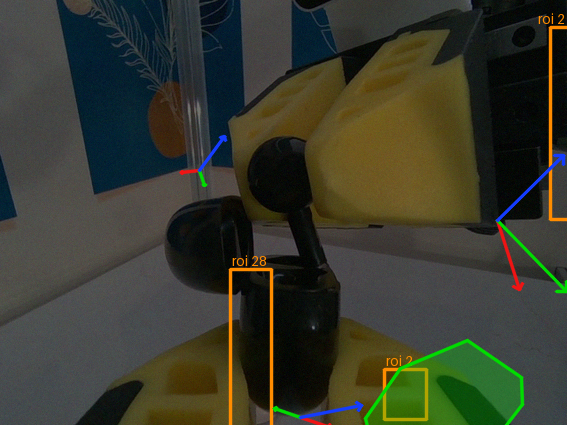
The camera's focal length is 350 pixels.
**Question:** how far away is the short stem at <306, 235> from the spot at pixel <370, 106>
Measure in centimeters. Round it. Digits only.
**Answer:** 3

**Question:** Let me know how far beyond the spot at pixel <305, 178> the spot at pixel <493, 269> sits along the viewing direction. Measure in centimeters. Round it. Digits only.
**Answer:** 57

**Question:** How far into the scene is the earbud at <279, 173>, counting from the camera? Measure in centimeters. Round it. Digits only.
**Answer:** 7

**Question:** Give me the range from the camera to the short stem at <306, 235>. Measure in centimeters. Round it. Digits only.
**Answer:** 7

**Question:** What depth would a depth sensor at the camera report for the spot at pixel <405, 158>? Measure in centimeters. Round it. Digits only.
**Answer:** 7

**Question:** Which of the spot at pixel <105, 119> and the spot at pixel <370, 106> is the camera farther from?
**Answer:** spot at pixel <105, 119>

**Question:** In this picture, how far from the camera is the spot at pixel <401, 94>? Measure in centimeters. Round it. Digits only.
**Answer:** 7

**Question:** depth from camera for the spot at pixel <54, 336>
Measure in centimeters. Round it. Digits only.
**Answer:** 44

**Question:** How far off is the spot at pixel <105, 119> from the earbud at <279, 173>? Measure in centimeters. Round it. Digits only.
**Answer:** 64

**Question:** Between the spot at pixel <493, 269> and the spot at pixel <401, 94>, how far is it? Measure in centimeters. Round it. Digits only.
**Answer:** 69

